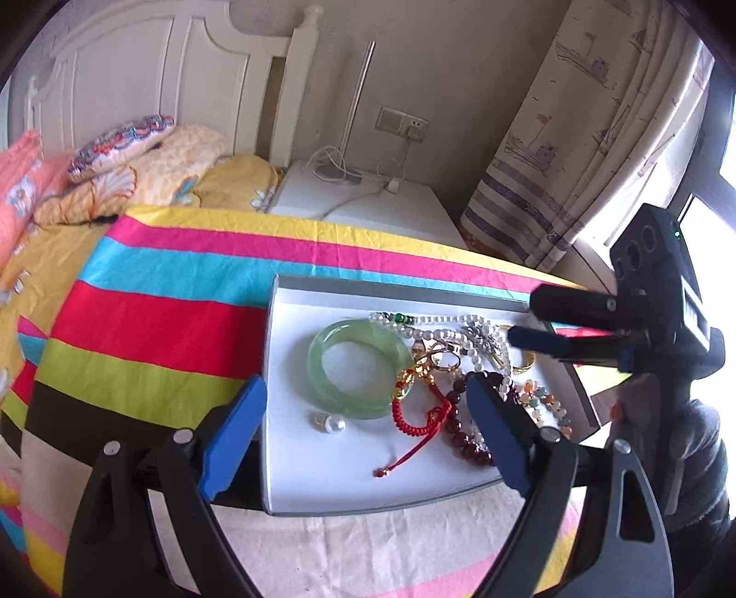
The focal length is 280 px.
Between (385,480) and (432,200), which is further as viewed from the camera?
(432,200)

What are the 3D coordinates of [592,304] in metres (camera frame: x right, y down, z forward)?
(0.103, 0.001, 0.099)

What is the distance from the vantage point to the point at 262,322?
0.711ft

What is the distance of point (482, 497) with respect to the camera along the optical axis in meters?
0.157

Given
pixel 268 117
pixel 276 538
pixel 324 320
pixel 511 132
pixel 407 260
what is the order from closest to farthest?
pixel 276 538 → pixel 324 320 → pixel 407 260 → pixel 511 132 → pixel 268 117

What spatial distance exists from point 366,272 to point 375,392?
0.136m

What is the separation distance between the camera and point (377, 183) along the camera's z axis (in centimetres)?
86.6

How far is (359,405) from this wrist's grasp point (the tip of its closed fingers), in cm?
4.8

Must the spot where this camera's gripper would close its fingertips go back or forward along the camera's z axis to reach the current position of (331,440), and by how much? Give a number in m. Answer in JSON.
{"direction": "forward", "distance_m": 0.034}

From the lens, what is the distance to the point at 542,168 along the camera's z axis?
613mm

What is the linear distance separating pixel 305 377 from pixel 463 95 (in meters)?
1.008

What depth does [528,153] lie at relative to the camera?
607mm

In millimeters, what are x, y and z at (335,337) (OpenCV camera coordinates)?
(-23, 26, 208)

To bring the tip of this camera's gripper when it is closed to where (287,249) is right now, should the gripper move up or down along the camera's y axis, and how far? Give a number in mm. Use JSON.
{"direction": "up", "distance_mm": 91}

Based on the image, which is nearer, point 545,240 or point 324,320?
point 324,320

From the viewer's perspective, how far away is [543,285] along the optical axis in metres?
0.114

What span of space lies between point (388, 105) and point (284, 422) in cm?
95.4

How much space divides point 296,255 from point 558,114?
784 mm

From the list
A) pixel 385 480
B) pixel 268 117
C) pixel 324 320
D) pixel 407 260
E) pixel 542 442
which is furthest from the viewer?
pixel 268 117

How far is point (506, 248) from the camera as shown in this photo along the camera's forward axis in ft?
2.518

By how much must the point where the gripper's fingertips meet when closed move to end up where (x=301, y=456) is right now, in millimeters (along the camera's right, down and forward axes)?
(-39, 58, 22)

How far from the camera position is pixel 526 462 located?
0.061m

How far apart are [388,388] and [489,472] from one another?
0.104 m

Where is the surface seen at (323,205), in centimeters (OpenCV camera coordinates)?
(-10.7, -24.1, 66.7)

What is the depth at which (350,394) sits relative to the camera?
19.2 cm

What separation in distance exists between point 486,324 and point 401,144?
2.741ft

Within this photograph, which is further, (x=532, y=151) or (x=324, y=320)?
(x=532, y=151)
